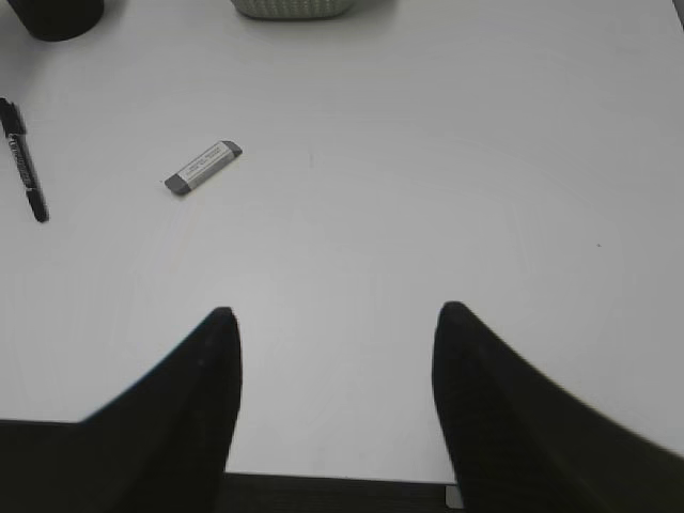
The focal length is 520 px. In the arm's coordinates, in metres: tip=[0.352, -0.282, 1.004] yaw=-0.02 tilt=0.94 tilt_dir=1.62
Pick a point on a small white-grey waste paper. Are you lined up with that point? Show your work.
Small white-grey waste paper: pixel (224, 152)
Spot straight below the gripper: (370, 459)
Error right in the picture: about -0.105 m
Error up in the picture: about 0.226 m
Picture right, in the arm's axes = (cos(yaw), sin(yaw)) = (cos(-0.02), sin(-0.02)) = (1.000, -0.020)
Picture up, in the arm's axes = (-sin(yaw), cos(yaw)) = (0.020, 1.000)
Move = error right * picture right + error up * picture up = -0.105 * (1.000, -0.020) + 0.226 * (0.020, 1.000) = (-0.100, 0.228) m
New position = tip + move = (0.352, -0.282) + (-0.100, 0.228) = (0.252, -0.054) m
Length of the move = sqrt((-0.100)^2 + 0.228^2) = 0.249 m
Lined up (within 0.02 m)? 0.249 >= 0.02, so no
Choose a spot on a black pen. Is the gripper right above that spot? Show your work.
Black pen: pixel (15, 130)
Spot straight below the gripper: (370, 459)
Error right in the picture: about -0.284 m
Error up in the picture: about 0.261 m
Picture right, in the arm's axes = (cos(yaw), sin(yaw)) = (cos(-0.02), sin(-0.02)) = (1.000, -0.020)
Picture up, in the arm's axes = (-sin(yaw), cos(yaw)) = (0.020, 1.000)
Move = error right * picture right + error up * picture up = -0.284 * (1.000, -0.020) + 0.261 * (0.020, 1.000) = (-0.279, 0.267) m
New position = tip + move = (0.352, -0.282) + (-0.279, 0.267) = (0.073, -0.015) m
Length of the move = sqrt((-0.279)^2 + 0.267^2) = 0.386 m
Lined up (within 0.02 m)? 0.386 >= 0.02, so no
